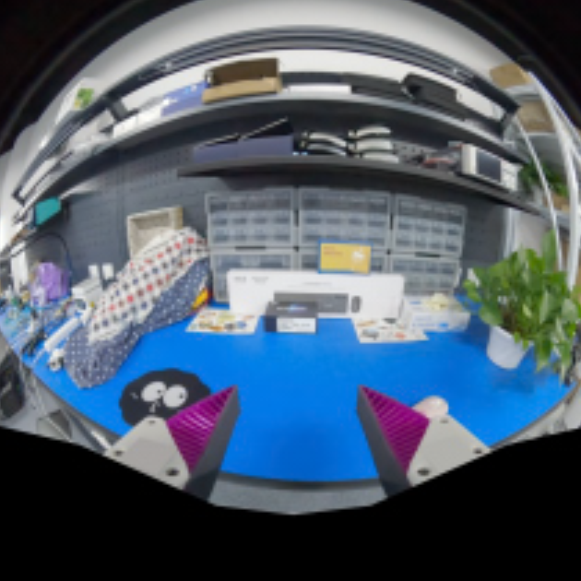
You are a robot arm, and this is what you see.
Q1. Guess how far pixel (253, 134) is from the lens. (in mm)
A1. Roughly 566 mm from the viewpoint.

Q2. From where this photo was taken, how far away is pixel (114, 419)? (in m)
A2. 0.330 m.

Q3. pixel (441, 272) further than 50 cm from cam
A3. yes

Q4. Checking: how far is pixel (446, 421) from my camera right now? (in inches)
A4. I'd say 3.3 in.

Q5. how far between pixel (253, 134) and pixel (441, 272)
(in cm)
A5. I get 74.6 cm.

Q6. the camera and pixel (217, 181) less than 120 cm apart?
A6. yes

